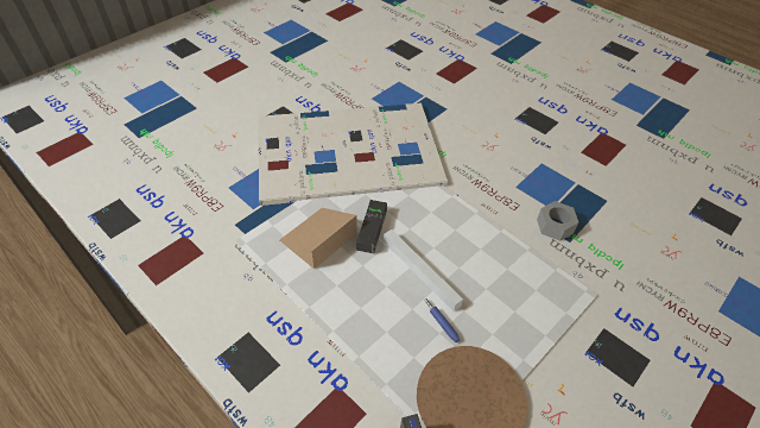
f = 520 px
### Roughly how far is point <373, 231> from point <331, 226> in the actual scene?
4.7 centimetres

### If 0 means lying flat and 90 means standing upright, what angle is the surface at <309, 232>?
29°

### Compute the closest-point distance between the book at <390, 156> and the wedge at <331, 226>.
1.5 centimetres

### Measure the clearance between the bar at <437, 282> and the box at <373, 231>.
0.6 centimetres

